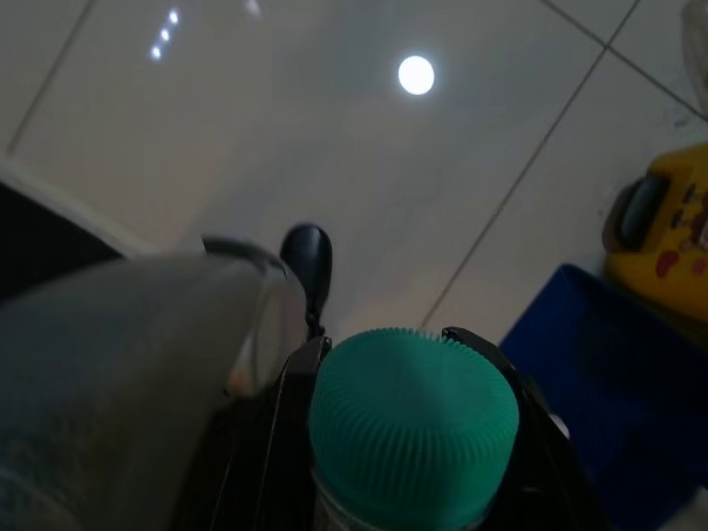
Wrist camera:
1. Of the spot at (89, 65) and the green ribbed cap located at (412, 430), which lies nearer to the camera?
the green ribbed cap located at (412, 430)
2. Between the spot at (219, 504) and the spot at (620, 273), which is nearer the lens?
the spot at (219, 504)
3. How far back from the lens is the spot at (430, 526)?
2.4 in
